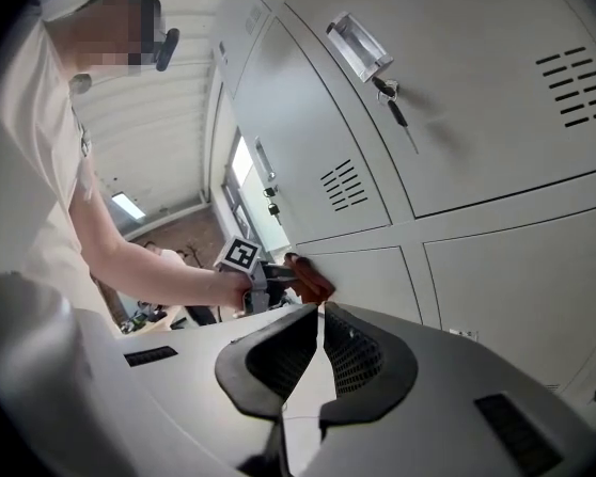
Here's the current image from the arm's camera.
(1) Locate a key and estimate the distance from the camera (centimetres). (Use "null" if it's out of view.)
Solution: x=394, y=107, 9.7 centimeters
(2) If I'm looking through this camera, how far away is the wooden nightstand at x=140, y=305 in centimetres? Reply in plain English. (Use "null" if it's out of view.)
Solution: null
